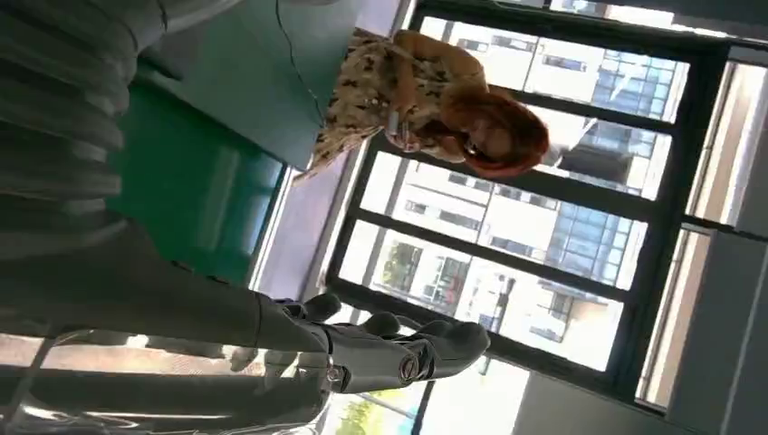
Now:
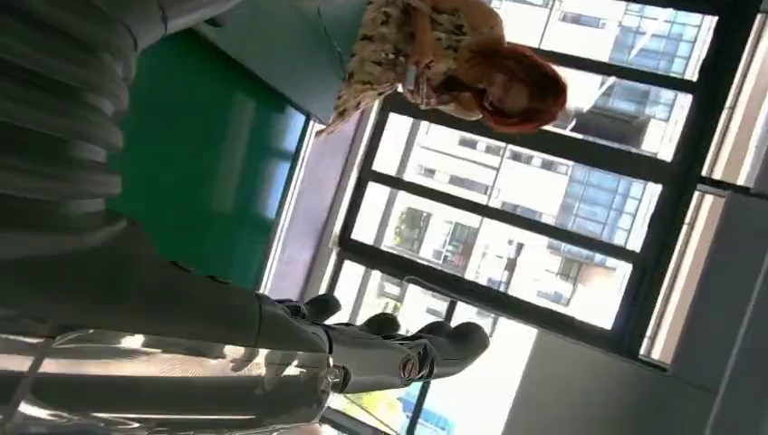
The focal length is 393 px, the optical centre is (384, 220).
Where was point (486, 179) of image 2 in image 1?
[476, 215]
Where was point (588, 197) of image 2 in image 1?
[577, 231]
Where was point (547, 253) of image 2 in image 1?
[539, 288]
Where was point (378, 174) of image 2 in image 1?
[366, 212]
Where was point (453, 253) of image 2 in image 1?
[444, 288]
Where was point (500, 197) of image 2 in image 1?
[490, 232]
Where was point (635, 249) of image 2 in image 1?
[624, 287]
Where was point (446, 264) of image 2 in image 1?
[437, 300]
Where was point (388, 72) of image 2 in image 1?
[371, 116]
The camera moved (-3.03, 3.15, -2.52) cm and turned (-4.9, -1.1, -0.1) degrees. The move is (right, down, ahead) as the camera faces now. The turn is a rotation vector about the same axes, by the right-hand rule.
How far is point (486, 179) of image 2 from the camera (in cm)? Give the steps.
In image 1: (476, 215)
Lens distortion: small
Without the rotation = (476, 215) rotated by (4.9, 1.1, 0.1) degrees = (484, 181)
Parallax in x = 484 - 486 = -2 px, too small to triangulate
Depth ≈ 267.1 cm
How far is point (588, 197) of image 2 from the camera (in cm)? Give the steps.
In image 1: (577, 231)
Lens distortion: small
Without the rotation = (577, 231) rotated by (4.9, 1.1, 0.1) degrees = (587, 198)
Parallax in x = 587 - 588 = -1 px, too small to triangulate
Depth ≈ 246.6 cm
